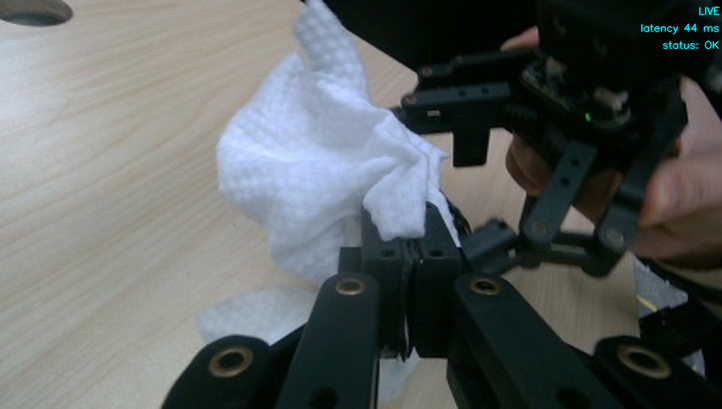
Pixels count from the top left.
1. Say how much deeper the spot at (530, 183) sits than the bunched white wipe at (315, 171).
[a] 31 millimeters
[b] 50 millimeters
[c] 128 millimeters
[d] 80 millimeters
[d]
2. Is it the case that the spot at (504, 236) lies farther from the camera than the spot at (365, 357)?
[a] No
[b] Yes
[b]
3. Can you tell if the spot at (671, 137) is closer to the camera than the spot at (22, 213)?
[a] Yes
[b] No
[a]
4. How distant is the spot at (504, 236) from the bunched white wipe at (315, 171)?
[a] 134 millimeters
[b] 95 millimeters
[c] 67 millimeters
[c]
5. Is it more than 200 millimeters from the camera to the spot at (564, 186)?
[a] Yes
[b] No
[b]
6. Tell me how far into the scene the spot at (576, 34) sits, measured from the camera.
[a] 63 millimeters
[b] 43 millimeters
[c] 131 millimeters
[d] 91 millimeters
[c]
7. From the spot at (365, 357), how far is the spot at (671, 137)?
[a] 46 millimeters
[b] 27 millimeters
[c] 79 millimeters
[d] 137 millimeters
[d]
